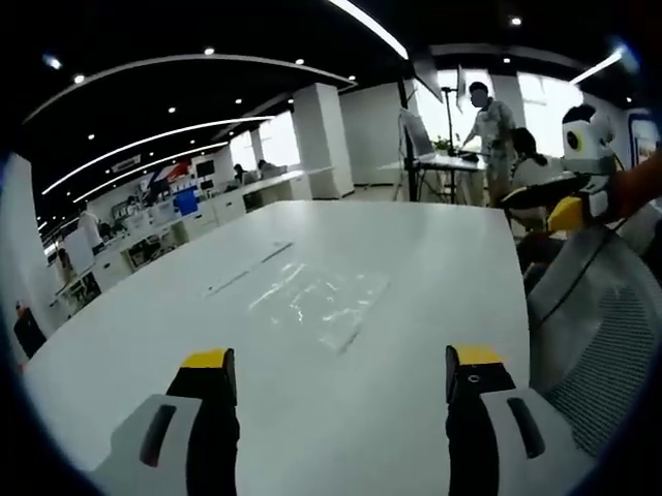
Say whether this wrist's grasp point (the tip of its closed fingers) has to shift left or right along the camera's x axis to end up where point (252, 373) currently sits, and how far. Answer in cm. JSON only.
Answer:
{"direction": "left", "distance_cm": 10.8}

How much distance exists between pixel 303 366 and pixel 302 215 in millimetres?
696

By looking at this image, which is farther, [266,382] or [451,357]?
[266,382]

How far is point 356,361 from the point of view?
241 millimetres

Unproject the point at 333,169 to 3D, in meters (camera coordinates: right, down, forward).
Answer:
(-0.073, -1.552, 4.158)

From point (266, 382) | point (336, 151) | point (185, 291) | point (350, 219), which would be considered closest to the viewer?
point (266, 382)

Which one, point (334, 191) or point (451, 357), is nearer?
point (451, 357)

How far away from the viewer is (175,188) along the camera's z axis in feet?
14.246

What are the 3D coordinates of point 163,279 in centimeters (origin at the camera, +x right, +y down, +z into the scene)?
(-56.3, 10.1, 54.3)

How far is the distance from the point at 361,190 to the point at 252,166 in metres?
3.207

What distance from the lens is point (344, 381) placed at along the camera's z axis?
21.6 cm

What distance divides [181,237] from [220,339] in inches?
95.35

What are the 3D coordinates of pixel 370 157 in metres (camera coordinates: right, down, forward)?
(0.763, -2.066, 4.659)

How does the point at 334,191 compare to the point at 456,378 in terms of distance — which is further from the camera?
the point at 334,191

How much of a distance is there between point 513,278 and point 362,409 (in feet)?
1.107

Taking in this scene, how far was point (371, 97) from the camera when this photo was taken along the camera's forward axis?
4056 millimetres

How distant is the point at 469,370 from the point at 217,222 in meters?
2.515

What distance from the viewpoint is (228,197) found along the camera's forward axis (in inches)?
89.87

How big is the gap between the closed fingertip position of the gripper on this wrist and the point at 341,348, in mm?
160

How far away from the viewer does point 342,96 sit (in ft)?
14.233

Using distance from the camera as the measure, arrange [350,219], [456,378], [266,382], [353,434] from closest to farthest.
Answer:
[456,378]
[353,434]
[266,382]
[350,219]

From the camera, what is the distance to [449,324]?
259 mm

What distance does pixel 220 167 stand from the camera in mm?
5494

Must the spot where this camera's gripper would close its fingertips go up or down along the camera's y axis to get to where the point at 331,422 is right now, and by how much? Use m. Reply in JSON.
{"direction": "down", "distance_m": 0.125}

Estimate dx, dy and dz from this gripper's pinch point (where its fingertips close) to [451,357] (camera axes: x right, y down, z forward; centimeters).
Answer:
(5.7, 0.1, -3.9)

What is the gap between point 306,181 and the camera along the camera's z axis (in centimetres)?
329.4

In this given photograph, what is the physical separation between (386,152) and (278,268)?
15.280ft
